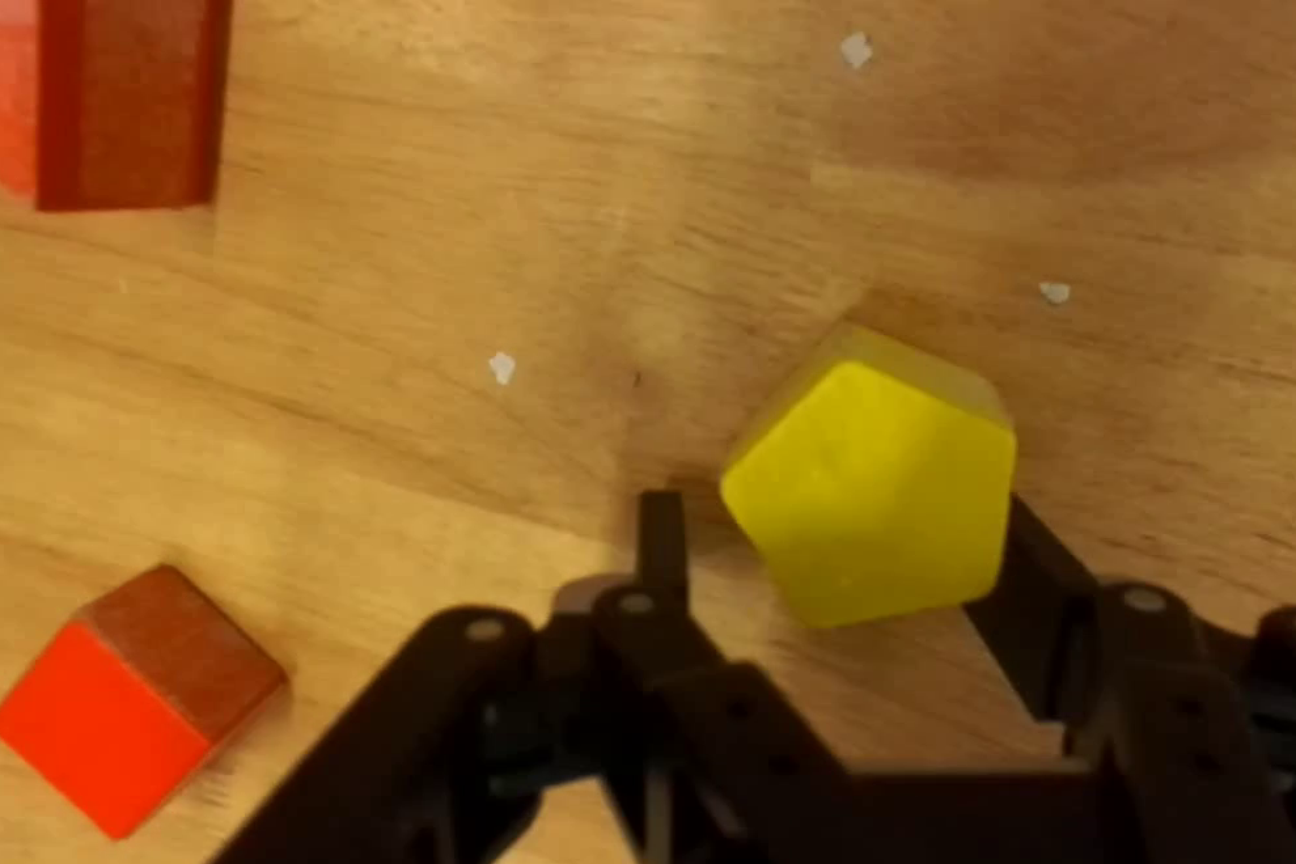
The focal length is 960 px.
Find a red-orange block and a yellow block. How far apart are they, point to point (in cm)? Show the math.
Red-orange block: pixel (140, 708), depth ≈ 17.7 cm
Yellow block: pixel (869, 499), depth ≈ 14.1 cm
Difference across the image ≈ 13.3 cm
Depth difference = 17.7 - 14.1 = 3.6 cm
Total distance = √(difference across the image² + depth difference²) = √(13.3² + 3.6²) = 13.8 cm
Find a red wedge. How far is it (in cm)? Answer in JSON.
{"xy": [73, 105], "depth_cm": 14.2}
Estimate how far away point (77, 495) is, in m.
0.20
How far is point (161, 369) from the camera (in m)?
0.19
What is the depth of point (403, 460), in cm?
18.6
